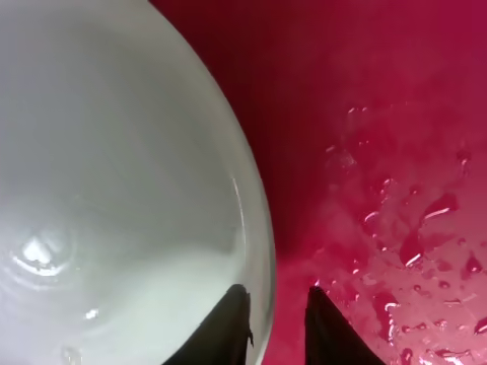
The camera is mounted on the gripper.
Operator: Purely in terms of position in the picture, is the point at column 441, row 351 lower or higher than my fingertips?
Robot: In the picture, the point at column 441, row 351 appears lower than the fingertips.
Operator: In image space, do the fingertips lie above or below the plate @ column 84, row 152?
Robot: The fingertips appear below the plate @ column 84, row 152 in the picture.
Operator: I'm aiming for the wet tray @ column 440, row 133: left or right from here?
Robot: My answer: right.
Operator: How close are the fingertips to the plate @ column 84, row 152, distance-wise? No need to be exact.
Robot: About 0.08 m straight-line.
